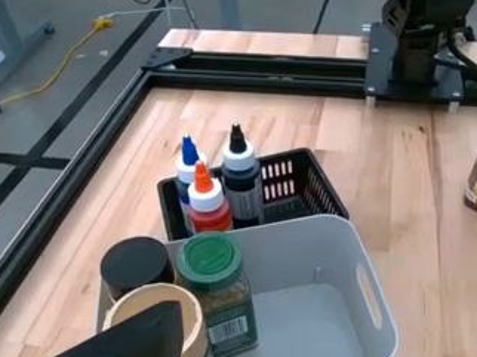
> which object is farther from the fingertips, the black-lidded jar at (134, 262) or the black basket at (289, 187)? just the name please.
The black basket
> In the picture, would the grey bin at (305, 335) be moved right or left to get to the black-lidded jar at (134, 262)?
Left
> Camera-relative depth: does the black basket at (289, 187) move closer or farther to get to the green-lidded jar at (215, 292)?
Closer
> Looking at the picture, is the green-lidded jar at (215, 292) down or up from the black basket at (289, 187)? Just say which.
Down
